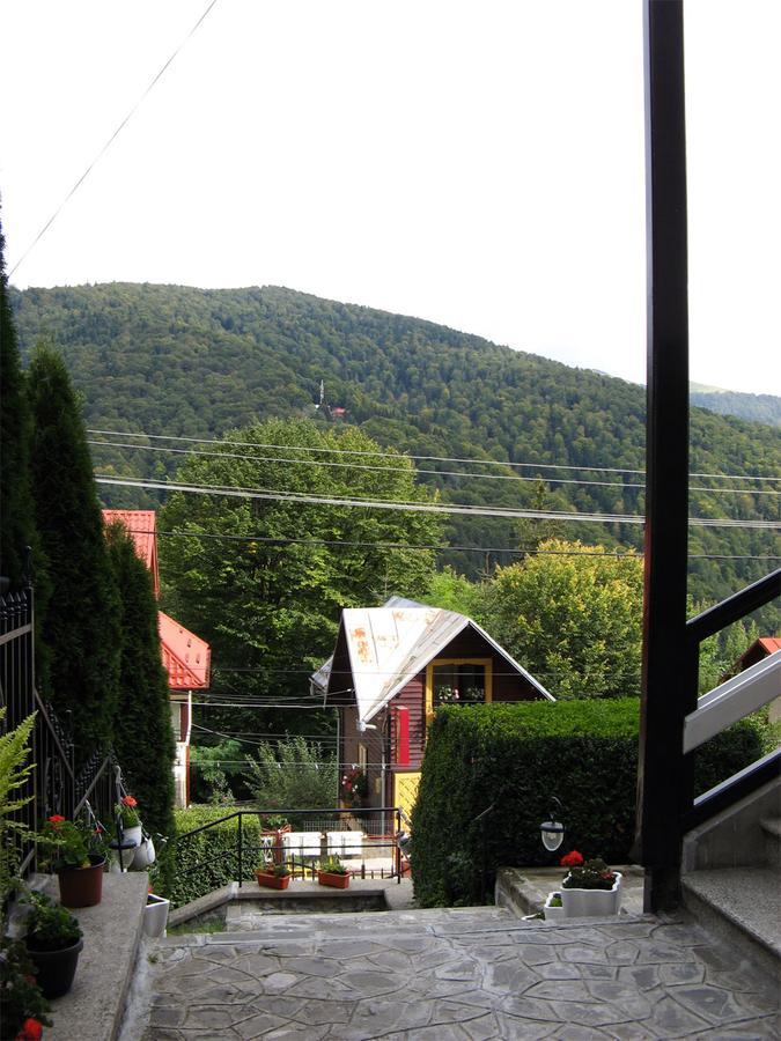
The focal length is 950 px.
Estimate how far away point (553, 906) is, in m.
4.541
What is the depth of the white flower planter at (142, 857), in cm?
468.0
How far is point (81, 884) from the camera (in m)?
2.889
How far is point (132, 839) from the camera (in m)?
4.566
